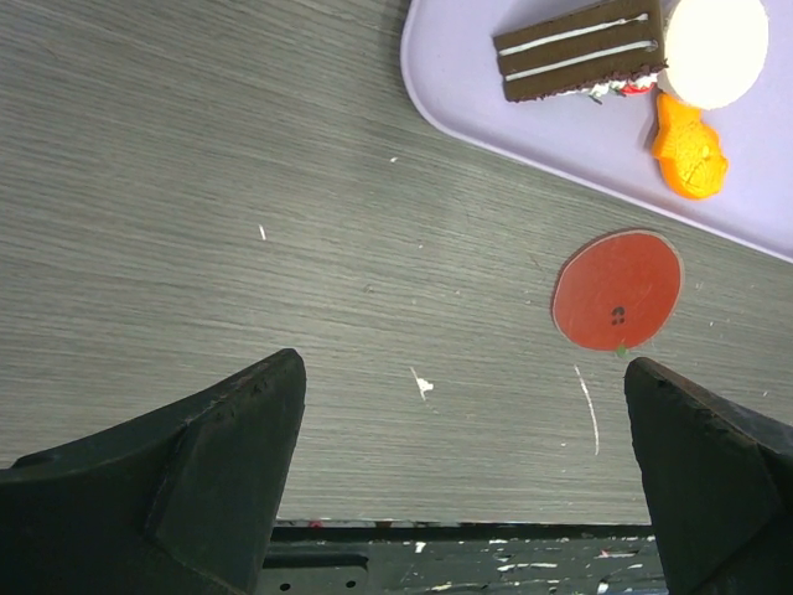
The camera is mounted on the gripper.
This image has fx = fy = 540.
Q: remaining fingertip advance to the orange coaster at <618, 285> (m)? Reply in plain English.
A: Looking down the gripper's axis, the fingertips are behind the orange coaster at <618, 285> by 0.130 metres.
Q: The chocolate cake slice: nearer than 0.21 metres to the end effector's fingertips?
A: yes
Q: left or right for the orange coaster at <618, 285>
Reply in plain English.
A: From the hand's current position, the orange coaster at <618, 285> is to the right.
